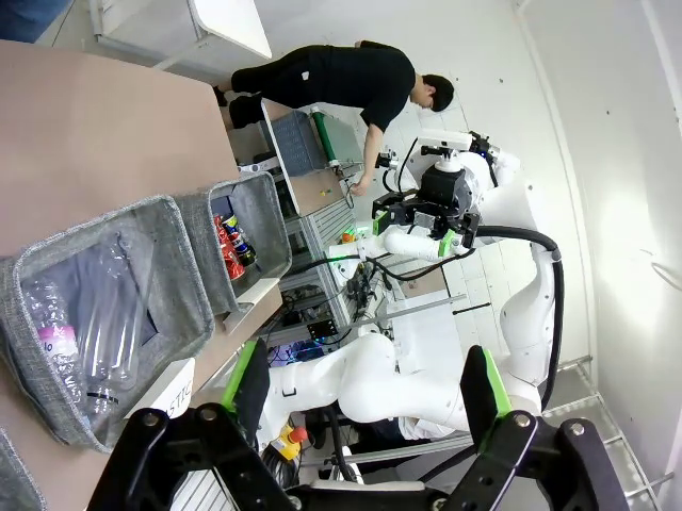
<question>Quick one: depth of point (x=466, y=314)? Report lengths in m.</question>
<answer>3.54</answer>
<question>i need the depth for point (x=644, y=376)
Report lengths in m.</question>
<answer>2.17</answer>
<question>Where along the depth axis is point (x=581, y=391), counting from the camera? Report lengths in m.</question>
<answer>3.19</answer>
<question>Give the depth of point (x=568, y=256) relative to the camera. Report lengths in m.</question>
<answer>3.09</answer>
<question>Hey, which is nearer the camera, point (x=28, y=427) or point (x=131, y=52)?</question>
<answer>point (x=28, y=427)</answer>
